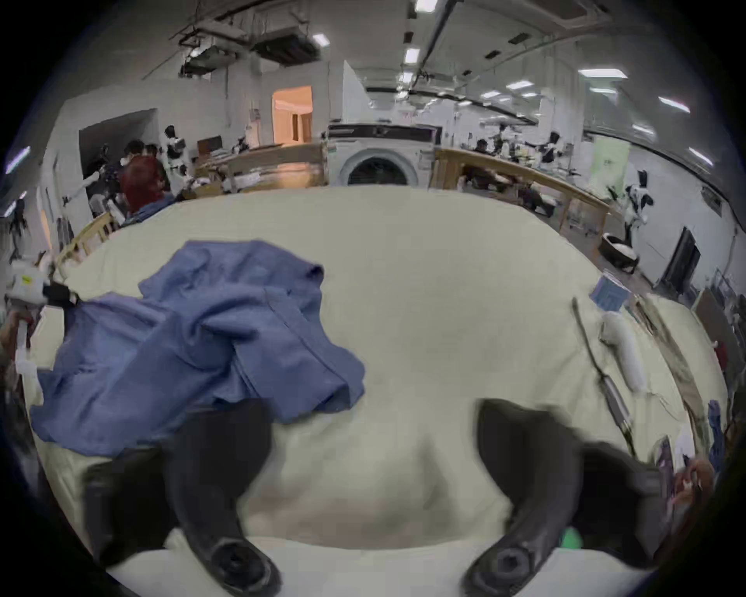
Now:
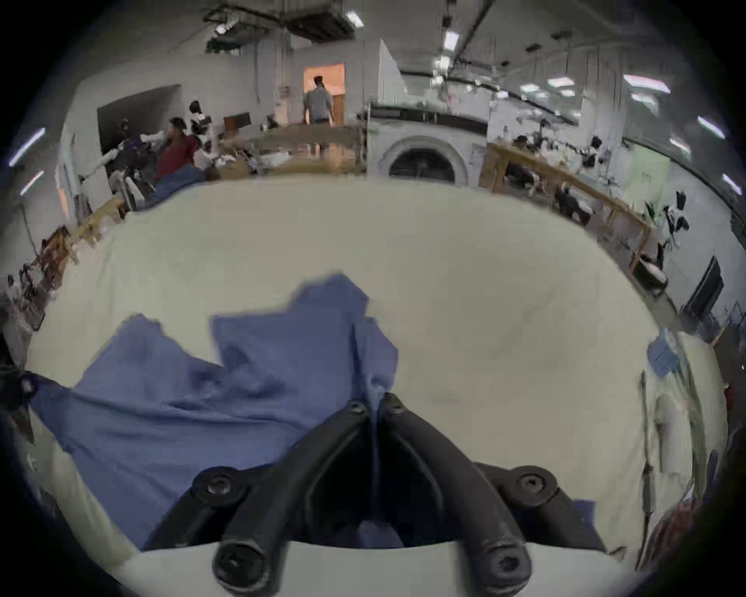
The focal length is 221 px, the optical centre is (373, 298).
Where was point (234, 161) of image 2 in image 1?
[209, 183]
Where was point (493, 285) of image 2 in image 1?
[409, 244]
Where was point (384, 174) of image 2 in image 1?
[343, 184]
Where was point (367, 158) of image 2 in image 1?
[329, 172]
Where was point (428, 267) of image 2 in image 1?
[357, 237]
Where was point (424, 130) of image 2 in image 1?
[376, 143]
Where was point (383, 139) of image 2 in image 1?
[341, 154]
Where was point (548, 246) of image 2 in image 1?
[477, 220]
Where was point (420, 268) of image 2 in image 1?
[351, 238]
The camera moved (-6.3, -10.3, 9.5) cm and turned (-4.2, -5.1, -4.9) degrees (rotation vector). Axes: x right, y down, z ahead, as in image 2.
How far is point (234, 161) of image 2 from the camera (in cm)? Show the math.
Match in image 1: (209, 183)
Lens distortion: too large to triangulate
Estimated depth ≈ 191.1 cm
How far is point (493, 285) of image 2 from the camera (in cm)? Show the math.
Match in image 1: (409, 244)
Lens distortion: too large to triangulate
Estimated depth ≈ 29.5 cm
